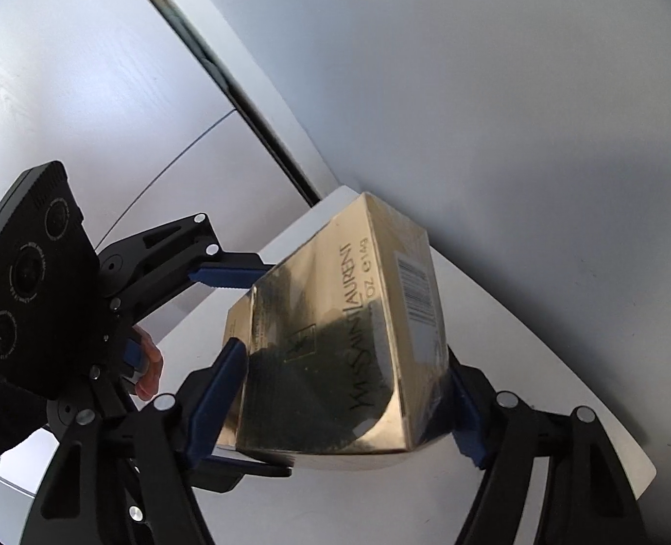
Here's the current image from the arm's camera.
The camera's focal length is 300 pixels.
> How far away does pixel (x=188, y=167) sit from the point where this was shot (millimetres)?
About 339 mm
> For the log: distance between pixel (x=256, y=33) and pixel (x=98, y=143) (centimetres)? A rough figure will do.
About 25 cm
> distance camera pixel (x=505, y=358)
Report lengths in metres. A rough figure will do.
About 0.14 m
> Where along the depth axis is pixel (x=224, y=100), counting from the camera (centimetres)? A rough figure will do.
About 31 cm
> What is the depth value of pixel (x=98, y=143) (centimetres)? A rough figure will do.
About 27 cm
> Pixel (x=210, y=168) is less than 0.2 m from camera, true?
No
